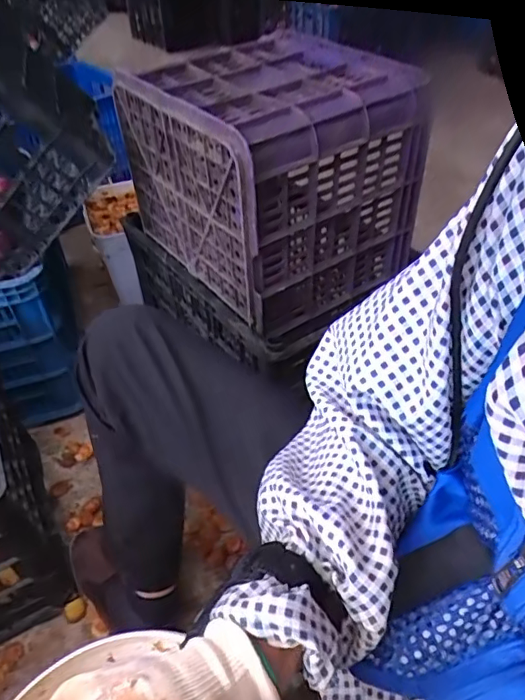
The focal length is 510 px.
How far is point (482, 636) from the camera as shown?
294 mm

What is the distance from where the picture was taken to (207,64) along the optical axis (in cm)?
79.9

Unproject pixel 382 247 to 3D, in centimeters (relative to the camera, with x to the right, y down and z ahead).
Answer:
(19.2, -16.4, 81.8)

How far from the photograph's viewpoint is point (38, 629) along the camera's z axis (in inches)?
27.84

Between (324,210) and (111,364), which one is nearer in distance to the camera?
(111,364)

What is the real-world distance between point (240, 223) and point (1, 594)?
1.806 feet

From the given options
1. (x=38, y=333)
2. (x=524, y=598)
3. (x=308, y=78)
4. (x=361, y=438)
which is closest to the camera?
(x=524, y=598)

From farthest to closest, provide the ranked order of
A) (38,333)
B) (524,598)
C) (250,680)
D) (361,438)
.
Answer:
1. (38,333)
2. (361,438)
3. (250,680)
4. (524,598)

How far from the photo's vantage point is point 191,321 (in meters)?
0.95

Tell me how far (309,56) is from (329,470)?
27.44 inches

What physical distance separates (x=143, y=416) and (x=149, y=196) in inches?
18.47

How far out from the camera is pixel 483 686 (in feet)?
0.91

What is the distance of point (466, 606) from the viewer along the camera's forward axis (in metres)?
0.31

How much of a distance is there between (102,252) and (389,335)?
2.932 feet

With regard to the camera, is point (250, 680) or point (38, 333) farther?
point (38, 333)

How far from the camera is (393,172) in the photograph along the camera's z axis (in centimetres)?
73.0

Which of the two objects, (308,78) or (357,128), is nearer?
(357,128)

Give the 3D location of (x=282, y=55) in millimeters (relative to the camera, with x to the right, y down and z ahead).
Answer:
(31, -459, 798)

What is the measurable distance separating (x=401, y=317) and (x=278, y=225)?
37.4cm

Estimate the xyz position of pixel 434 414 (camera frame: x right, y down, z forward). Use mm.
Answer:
(102, 38, 305)

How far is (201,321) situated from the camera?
868 millimetres

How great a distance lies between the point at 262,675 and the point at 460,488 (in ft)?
0.56

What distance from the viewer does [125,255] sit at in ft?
3.45
